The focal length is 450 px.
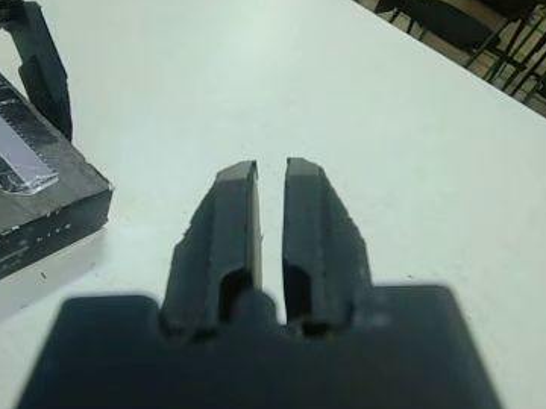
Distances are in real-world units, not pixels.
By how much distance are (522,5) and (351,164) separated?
2.34 m

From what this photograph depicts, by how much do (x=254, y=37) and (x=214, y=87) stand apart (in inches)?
4.66

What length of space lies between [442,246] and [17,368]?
0.798ft

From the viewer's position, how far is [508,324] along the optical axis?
26.2cm

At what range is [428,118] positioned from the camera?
0.43 meters

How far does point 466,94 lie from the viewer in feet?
1.68

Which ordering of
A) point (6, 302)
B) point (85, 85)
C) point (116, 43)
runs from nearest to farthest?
point (6, 302), point (85, 85), point (116, 43)

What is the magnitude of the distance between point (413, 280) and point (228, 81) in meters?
0.20

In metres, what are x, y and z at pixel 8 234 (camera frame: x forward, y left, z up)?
(0.166, 0.098, -0.011)

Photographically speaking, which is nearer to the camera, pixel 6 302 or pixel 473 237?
pixel 6 302

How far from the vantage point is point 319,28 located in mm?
504

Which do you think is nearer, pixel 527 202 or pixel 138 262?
pixel 138 262

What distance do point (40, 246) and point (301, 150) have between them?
183 mm

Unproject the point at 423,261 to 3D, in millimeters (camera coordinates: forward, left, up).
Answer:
(276, -92, -34)

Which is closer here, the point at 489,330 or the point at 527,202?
the point at 489,330

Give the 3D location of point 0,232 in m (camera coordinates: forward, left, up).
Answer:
(0.165, 0.100, -0.010)

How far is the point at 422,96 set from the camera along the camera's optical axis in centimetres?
46.2

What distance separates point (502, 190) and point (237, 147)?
233 mm

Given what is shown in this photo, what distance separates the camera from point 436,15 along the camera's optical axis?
6.940 ft

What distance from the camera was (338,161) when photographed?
0.32 m

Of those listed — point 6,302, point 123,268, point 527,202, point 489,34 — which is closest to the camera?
point 6,302

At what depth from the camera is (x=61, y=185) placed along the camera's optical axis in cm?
18.9

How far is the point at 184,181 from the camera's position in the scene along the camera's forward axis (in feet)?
0.83
